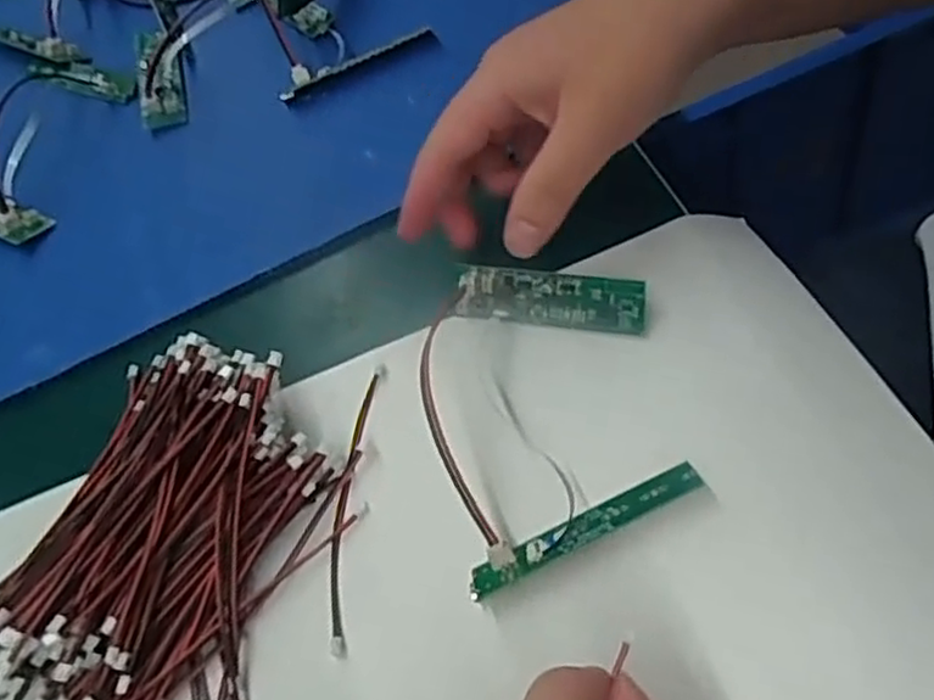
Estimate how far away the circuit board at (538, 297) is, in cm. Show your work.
Opposite edges: (459, 291), (646, 308)
True size ≈ 7.4 cm
Apparent size = √((646 − 459)² + (308 − 291)²) = 188 px
Focal length ≈ 810 px
Depth = focal length × true size ÷ apparent size = 810 × 7.4 ÷ 188 = 31.9 cm
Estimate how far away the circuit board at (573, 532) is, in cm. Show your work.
Opposite edges: (469, 588), (695, 471)
True size ≈ 8.6 cm
Apparent size = √((695 − 469)² + (588 − 471)²) = 254 px
Depth = focal length × true size ÷ apparent size = 810 × 8.6 ÷ 254 = 27.4 cm
